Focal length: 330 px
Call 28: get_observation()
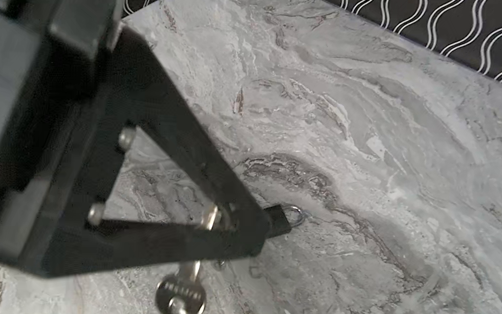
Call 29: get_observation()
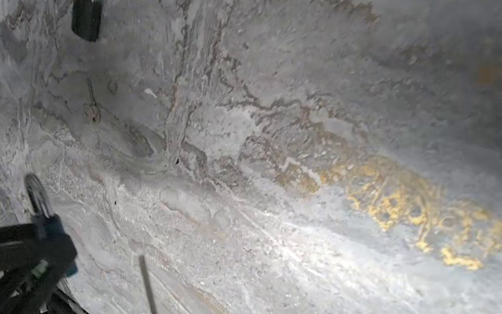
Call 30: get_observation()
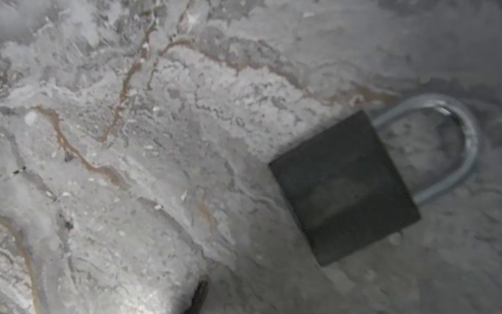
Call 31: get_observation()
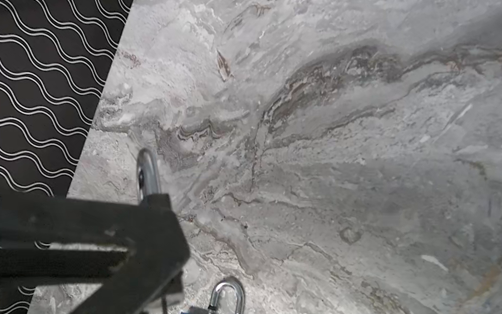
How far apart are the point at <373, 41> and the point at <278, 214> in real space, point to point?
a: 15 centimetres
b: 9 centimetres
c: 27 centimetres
a: 15 centimetres
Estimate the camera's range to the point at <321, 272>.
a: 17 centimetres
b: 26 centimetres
b: 26 centimetres
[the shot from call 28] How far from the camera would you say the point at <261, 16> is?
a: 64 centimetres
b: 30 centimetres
a: 64 centimetres
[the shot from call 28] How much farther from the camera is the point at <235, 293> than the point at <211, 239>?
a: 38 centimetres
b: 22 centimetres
b: 22 centimetres
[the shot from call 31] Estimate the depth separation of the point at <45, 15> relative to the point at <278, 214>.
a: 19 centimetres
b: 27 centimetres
b: 27 centimetres
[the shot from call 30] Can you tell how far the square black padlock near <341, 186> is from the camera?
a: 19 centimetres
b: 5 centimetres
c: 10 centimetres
c: 10 centimetres
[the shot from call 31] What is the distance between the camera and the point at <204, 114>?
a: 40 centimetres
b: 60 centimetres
a: 40 centimetres
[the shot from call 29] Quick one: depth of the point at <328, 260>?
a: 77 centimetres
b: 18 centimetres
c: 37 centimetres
b: 18 centimetres
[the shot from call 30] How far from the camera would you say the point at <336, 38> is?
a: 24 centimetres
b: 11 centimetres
b: 11 centimetres
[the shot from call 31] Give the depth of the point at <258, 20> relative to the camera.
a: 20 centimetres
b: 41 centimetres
b: 41 centimetres
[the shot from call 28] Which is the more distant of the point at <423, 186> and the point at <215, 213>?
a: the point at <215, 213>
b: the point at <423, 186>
b: the point at <423, 186>
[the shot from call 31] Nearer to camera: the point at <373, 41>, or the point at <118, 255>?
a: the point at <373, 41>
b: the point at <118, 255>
b: the point at <118, 255>
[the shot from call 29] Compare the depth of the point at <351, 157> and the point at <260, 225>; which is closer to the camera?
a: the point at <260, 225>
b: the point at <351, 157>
b: the point at <351, 157>
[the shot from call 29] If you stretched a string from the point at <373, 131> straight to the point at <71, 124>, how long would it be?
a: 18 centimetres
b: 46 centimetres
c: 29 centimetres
c: 29 centimetres
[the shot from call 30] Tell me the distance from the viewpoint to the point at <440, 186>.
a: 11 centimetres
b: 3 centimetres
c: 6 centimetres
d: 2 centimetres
a: 11 centimetres
